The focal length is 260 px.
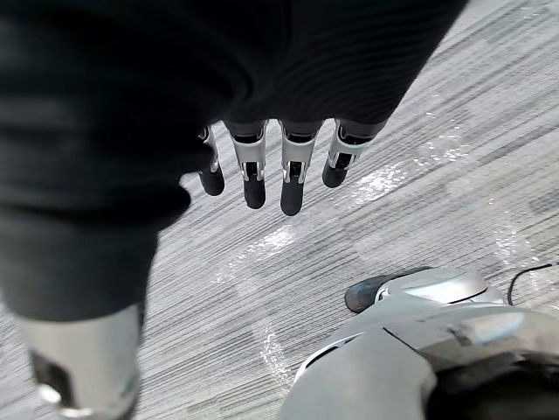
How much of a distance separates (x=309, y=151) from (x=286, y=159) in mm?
14

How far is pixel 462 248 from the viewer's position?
19.34 inches

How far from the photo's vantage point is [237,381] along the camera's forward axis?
63.1 cm

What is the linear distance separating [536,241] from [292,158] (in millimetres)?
556

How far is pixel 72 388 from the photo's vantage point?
65 mm

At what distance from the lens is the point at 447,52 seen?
0.532m

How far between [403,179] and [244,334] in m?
0.496

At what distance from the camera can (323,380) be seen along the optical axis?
112 mm

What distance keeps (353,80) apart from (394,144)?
55.4 cm

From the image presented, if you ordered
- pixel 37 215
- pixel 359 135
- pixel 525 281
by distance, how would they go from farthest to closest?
pixel 525 281 > pixel 359 135 > pixel 37 215

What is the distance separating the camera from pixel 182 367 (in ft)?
2.279

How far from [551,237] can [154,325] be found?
2.981 feet

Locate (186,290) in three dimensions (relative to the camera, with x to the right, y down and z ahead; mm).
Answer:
(-228, 187, 711)

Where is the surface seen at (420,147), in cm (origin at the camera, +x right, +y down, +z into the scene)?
(30.2, -15.0, 53.1)

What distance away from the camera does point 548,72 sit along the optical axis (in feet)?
1.533

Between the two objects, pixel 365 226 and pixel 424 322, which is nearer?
pixel 424 322

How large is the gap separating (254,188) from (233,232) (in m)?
0.513

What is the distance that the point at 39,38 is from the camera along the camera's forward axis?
1.29 inches

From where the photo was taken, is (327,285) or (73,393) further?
(327,285)

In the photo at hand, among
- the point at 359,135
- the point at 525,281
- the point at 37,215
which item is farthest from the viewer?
the point at 525,281

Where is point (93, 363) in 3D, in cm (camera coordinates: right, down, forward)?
(-4.3, 3.4, 6.4)

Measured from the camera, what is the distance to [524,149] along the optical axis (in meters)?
0.472

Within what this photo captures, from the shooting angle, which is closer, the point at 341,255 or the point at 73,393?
the point at 73,393
